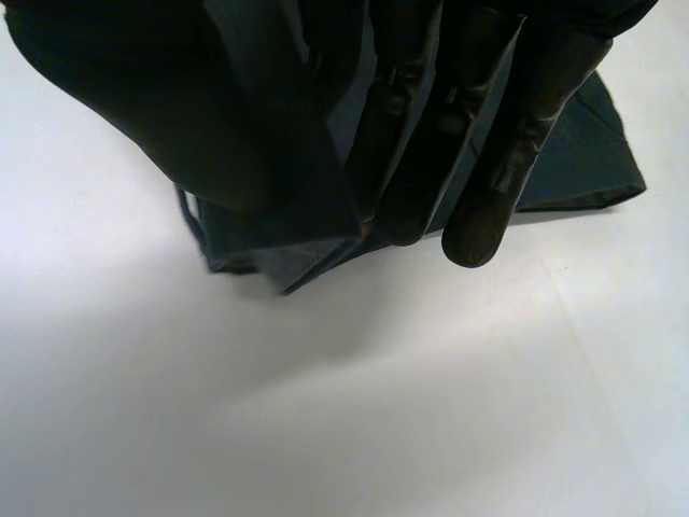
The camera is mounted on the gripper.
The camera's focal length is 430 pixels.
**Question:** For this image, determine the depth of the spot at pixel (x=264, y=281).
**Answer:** I'd say 8.2 in.

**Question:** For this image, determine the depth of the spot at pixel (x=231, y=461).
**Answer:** I'd say 6.9 in.

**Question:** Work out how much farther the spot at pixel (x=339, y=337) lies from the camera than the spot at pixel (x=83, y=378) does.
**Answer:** I'd say 1.6 in.

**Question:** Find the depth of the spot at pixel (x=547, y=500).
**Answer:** About 8.5 in.

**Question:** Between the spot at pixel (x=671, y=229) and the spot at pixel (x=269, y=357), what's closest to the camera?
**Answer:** The spot at pixel (x=269, y=357), it seems.

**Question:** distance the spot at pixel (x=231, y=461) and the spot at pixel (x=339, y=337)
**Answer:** approx 2.8 in

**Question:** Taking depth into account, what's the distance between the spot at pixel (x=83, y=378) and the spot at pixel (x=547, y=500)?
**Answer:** Approximately 9.0 in.

